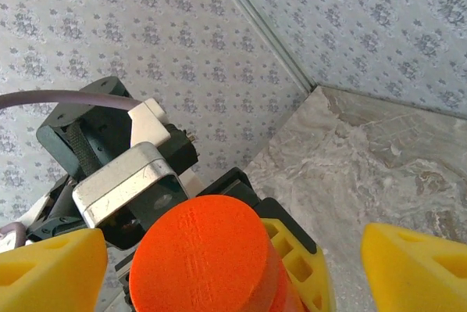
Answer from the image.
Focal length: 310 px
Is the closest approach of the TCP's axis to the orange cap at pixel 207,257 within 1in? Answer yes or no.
yes

